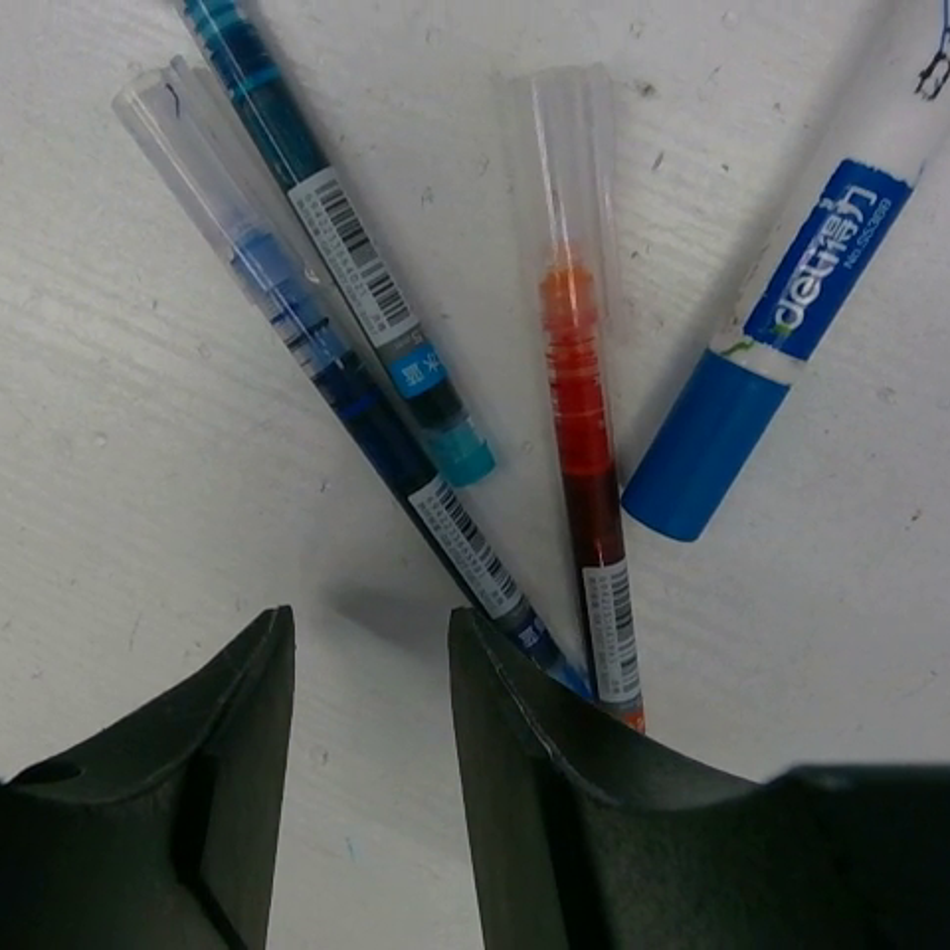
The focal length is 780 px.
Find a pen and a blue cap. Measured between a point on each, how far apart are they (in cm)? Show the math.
Pen: pixel (929, 58), depth ≈ 11.4 cm
Blue cap: pixel (727, 404), depth ≈ 13.1 cm
Difference across the image ≈ 5.4 cm
Depth difference = 13.1 - 11.4 = 1.7 cm
Distance = √(difference across the image² + depth difference²) = √(5.4² + 1.7²) = 5.7 cm
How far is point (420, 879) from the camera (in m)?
0.188
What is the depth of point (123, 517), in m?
0.164
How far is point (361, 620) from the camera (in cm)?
16.5
